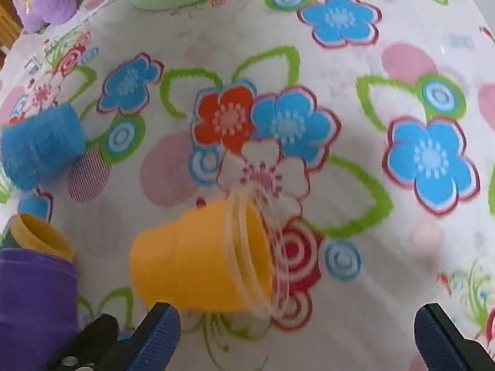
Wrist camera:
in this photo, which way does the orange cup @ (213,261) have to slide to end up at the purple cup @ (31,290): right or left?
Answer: left
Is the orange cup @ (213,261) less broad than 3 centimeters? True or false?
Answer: False.
